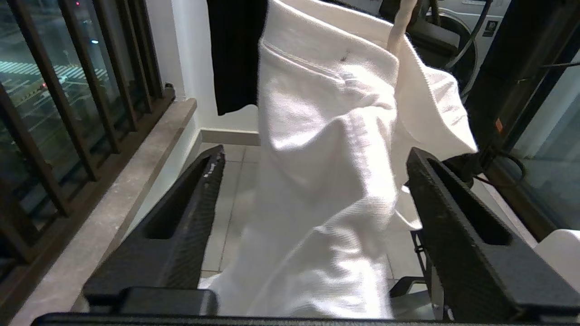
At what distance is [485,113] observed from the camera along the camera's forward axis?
1.561ft

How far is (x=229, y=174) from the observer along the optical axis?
50.05 inches

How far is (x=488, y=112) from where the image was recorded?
47.2cm

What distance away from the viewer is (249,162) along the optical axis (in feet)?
4.390
